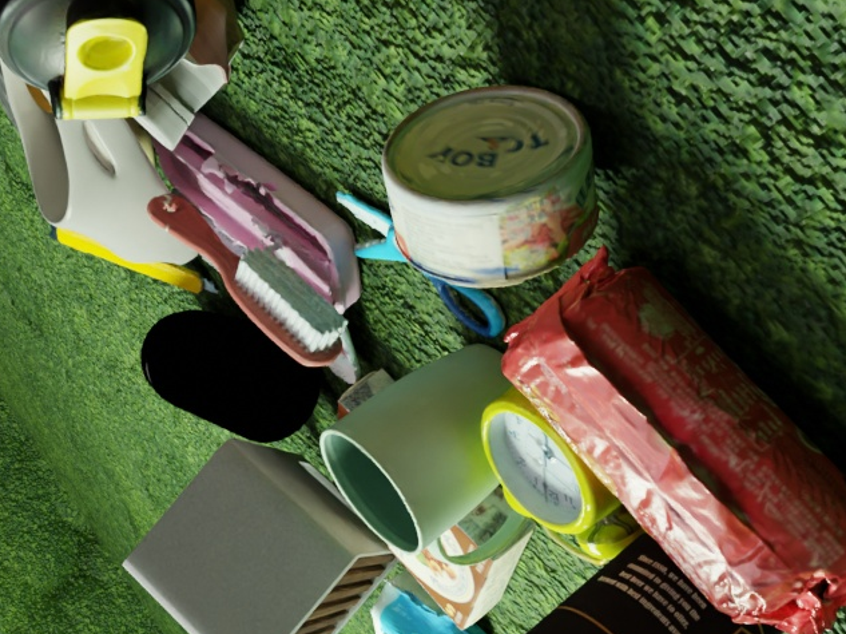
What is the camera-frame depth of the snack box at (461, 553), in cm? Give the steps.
Edge pixels: (337, 400), (505, 588)
Real size parallel to the image plane ≈ 17.2 cm
Size in the image = √((505 − 337)² + (588 − 400)²) = 252 px
Focal length ≈ 1230 px
Depth = focal length × real size / size in the image = 1230 × 17.2 / 252 = 84.0 cm
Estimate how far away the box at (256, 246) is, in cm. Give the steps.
Edge pixels: (153, 147), (354, 347)
Real size parallel to the image plane ≈ 19.5 cm
Size in the image = √((354 − 153)² + (347 − 147)²) = 284 px
Depth = focal length × real size / size in the image = 1230 × 19.5 / 284 = 84.5 cm
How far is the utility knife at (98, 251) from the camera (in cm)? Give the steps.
Edge pixels: (53, 235), (208, 287)
Real size parallel to the image plane ≈ 14.0 cm
Size in the image = √((208 − 53)² + (287 − 235)²) = 163 px
Depth = focal length × real size / size in the image = 1230 × 14.0 / 163 = 105.6 cm
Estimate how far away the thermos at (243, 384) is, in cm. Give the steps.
Edge pixels: (145, 335), (313, 412)
Real size parallel to the image plane ≈ 15.0 cm
Size in the image = √((313 − 145)² + (412 − 335)²) = 185 px
Depth = focal length × real size / size in the image = 1230 × 15.0 / 185 = 99.7 cm
